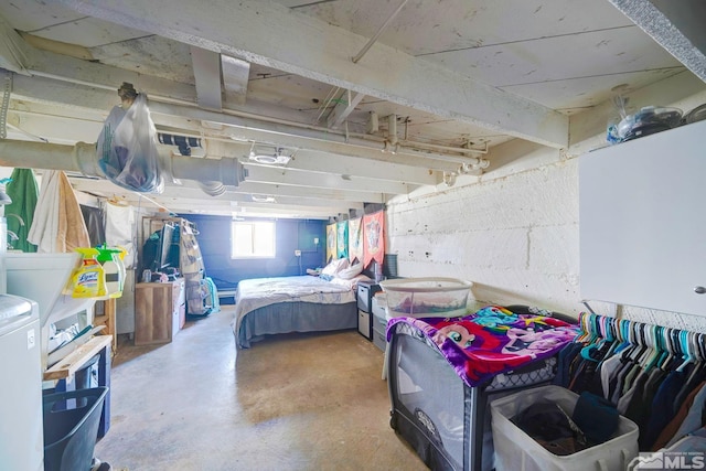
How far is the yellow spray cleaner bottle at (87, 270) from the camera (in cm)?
143.8
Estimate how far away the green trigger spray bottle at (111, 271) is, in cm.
160.6
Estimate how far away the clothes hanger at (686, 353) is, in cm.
115.1
